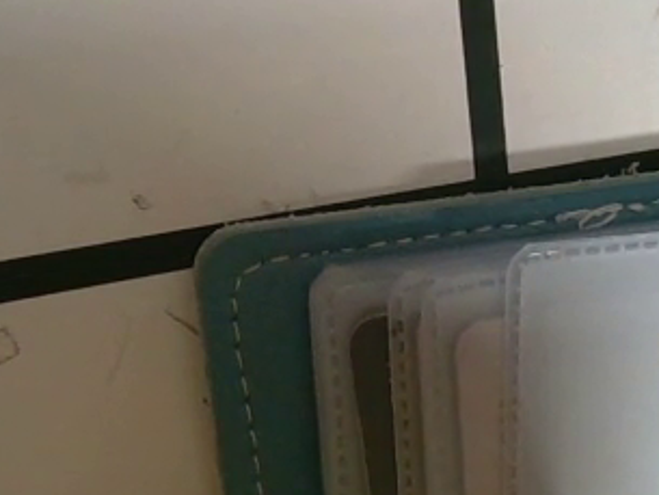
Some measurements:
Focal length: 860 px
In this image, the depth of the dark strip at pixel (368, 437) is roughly 0.087 m.
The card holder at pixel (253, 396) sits 0.087 m from the camera.
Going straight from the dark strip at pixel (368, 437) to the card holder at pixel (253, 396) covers 0.012 m.
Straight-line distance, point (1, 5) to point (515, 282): 0.054 m.
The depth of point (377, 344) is 0.085 m.
